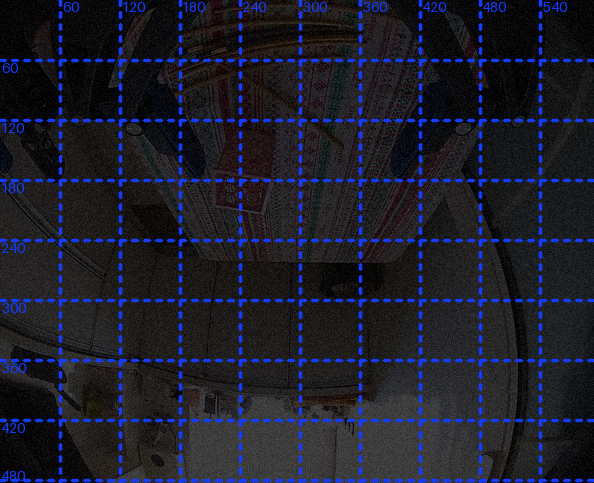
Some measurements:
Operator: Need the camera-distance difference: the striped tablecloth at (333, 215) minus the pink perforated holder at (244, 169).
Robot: 8.7 inches
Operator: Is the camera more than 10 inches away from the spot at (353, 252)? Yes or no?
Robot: yes
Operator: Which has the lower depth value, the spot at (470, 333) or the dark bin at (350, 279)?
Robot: the spot at (470, 333)
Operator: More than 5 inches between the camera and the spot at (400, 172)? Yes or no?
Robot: no
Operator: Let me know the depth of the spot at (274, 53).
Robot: 8.1 inches
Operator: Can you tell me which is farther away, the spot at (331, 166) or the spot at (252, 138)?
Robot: the spot at (331, 166)
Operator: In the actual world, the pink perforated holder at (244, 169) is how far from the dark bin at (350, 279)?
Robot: 29.6 inches
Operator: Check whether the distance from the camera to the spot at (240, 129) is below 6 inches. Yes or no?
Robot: no
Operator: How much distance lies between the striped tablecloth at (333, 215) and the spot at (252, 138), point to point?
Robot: 10.0 inches
